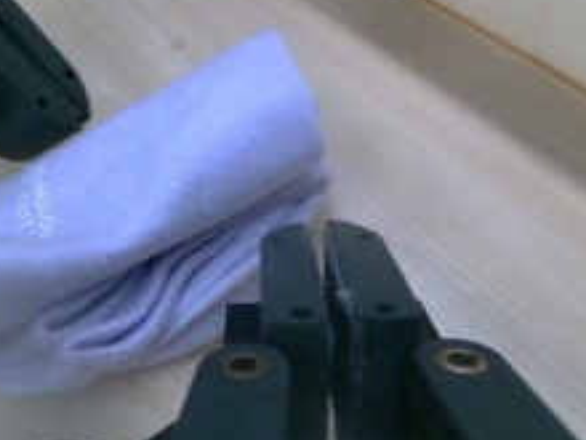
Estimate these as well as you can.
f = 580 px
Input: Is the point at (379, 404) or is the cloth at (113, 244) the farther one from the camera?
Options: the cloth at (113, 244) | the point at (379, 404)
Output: the cloth at (113, 244)
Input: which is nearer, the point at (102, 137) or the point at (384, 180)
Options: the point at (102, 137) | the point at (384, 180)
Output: the point at (102, 137)
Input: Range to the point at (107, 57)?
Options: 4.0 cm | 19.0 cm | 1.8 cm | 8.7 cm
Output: 19.0 cm
